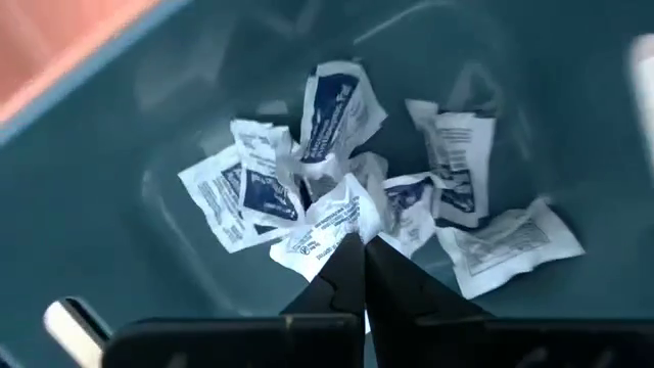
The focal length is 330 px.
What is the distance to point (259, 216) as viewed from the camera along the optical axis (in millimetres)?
144

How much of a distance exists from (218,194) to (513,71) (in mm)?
137

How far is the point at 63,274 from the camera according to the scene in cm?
13.2

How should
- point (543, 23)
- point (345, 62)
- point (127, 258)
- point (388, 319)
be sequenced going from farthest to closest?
point (127, 258), point (345, 62), point (543, 23), point (388, 319)

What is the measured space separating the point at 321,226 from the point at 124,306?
104 mm

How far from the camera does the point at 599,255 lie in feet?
0.397

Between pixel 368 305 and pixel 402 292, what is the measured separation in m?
0.027

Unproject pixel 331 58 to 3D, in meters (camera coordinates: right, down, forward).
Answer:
(0.001, -0.051, 0.130)

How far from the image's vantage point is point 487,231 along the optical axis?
0.140 meters

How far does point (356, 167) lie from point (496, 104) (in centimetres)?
5.9

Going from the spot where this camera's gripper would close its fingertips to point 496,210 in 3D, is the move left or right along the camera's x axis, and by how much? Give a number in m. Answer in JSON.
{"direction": "right", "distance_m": 0.063}

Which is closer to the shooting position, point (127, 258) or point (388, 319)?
point (388, 319)

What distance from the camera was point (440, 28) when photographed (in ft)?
0.397

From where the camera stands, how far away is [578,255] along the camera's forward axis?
0.416 ft

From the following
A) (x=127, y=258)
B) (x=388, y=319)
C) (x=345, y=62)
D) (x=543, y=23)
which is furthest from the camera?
(x=127, y=258)

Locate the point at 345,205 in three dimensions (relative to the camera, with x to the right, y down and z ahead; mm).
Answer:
(5, 6, 113)

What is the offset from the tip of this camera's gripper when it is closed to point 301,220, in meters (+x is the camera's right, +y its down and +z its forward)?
(-0.021, -0.006, 0.023)

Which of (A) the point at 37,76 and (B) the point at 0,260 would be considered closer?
(B) the point at 0,260

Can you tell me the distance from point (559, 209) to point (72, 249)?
20.1cm

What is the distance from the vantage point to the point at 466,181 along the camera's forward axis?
0.135m

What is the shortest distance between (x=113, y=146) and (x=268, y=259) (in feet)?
0.289

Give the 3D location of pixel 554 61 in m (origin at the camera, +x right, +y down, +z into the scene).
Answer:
(0.072, -0.040, 0.105)

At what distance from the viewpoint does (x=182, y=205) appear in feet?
0.559

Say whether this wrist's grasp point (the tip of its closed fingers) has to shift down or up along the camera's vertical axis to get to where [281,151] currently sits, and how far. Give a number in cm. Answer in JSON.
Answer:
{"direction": "up", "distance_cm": 3.3}

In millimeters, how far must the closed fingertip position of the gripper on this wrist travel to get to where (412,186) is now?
33

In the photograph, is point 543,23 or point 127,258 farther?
point 127,258

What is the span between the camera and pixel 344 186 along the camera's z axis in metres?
0.115
